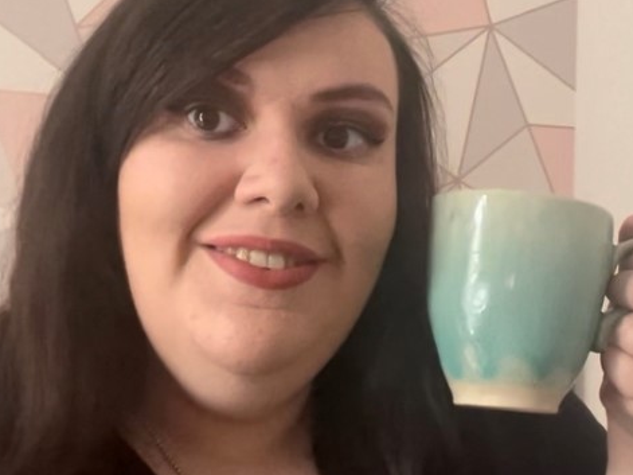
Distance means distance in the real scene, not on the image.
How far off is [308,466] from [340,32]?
30 cm

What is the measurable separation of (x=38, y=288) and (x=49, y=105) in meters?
0.14

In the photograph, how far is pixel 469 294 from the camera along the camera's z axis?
551 mm

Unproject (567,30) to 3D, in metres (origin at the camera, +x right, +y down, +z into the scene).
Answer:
(0.40, -0.33, 1.50)

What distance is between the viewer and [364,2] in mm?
671

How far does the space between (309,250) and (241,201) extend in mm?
50

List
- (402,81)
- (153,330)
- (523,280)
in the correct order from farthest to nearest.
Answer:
(402,81) > (153,330) > (523,280)

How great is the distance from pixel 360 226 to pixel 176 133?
0.41 ft

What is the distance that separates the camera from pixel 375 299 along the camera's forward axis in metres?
0.73

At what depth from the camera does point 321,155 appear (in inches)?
24.4

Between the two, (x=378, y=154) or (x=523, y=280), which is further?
(x=378, y=154)

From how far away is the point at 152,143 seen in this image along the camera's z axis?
2.04ft

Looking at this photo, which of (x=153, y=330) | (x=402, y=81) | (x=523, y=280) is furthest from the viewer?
(x=402, y=81)

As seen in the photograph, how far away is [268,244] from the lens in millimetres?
579

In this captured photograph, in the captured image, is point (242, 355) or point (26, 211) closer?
point (242, 355)

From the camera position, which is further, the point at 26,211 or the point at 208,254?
the point at 26,211

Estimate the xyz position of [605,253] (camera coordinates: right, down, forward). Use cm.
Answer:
(17, 1, 54)

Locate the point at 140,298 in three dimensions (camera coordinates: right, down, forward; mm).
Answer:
(-107, 38, 628)

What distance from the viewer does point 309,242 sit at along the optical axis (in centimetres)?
59

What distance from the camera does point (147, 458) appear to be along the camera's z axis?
65cm

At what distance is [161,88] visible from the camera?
0.62 meters

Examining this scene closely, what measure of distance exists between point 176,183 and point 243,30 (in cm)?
10

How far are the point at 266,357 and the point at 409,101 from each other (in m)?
0.27
